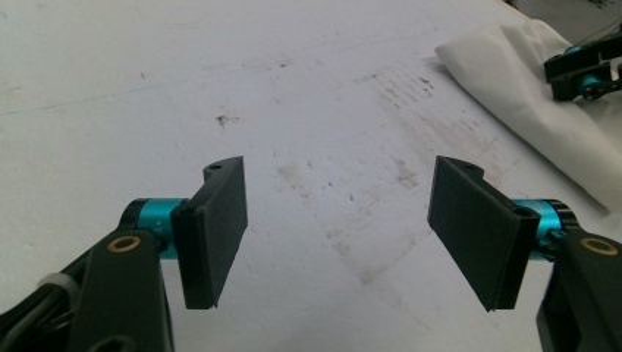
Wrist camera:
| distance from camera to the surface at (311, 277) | 5.6 in |
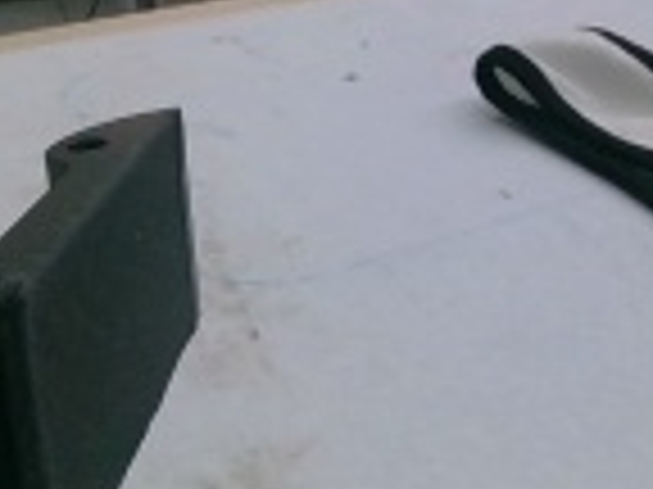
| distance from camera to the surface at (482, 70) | 12.2 in |
